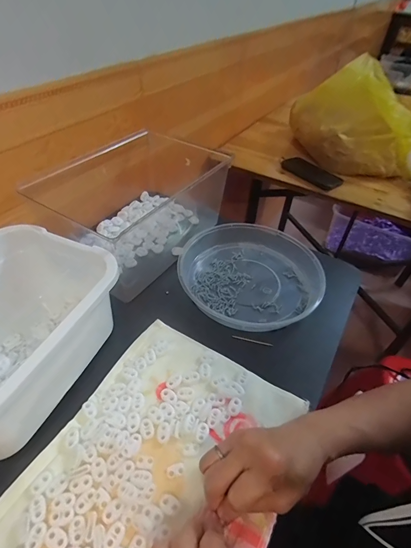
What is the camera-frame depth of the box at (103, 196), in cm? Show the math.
Edge pixels: (19, 192), (230, 158)
Actual size across the view ≈ 39.4 cm
Size in the image = √((230 - 19)² + (192 - 158)²) = 214 px
Focal length ≈ 310 px
Depth = focal length · actual size / size in the image = 310 · 39.4 / 214 = 57.1 cm
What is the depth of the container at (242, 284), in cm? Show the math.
Edge pixels: (177, 277), (325, 277)
Actual size across the view ≈ 24.9 cm
Size in the image = 325 - 177 = 148 px
Depth = focal length · actual size / size in the image = 310 · 24.9 / 148 = 52.2 cm
